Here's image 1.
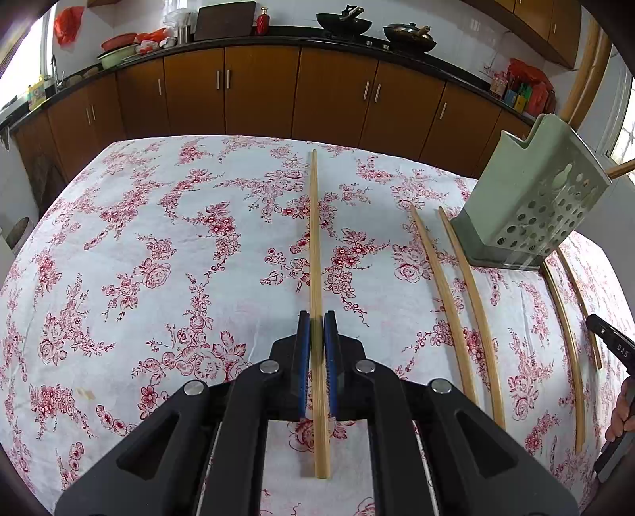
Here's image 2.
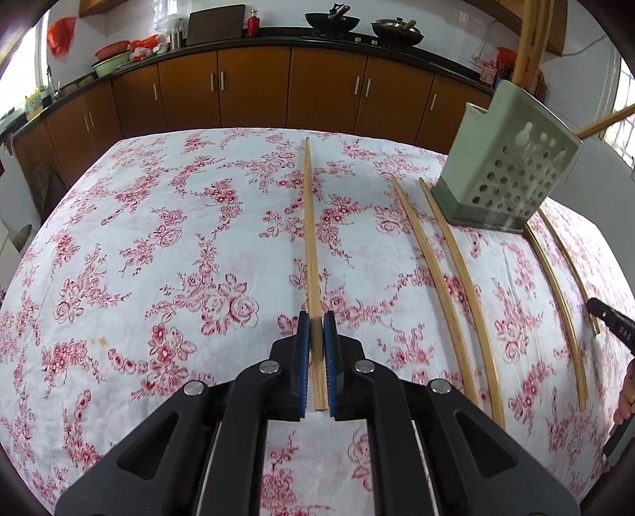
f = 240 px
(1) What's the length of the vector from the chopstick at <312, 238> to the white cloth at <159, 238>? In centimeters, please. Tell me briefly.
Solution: That's roughly 11.3 cm.
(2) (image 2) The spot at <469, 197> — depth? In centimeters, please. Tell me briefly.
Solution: That's 17.9 cm.
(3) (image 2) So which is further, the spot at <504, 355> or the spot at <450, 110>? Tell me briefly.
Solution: The spot at <450, 110> is more distant.
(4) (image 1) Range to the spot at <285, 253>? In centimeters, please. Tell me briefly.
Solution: Maybe 15.7 cm.
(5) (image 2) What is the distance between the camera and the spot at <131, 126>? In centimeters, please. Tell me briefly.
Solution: The depth is 104.8 cm.
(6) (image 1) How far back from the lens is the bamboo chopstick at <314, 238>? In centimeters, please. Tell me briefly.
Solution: Its depth is about 16.4 cm.
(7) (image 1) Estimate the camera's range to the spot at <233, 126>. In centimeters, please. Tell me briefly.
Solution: That's 115.3 cm.
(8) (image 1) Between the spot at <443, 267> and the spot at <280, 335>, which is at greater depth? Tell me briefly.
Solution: The spot at <443, 267> is farther.
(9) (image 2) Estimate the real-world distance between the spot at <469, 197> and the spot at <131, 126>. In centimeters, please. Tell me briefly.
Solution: Straight line: 176.0 cm.
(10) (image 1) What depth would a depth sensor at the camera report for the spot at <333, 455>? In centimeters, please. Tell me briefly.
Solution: Depth: 8.6 cm.
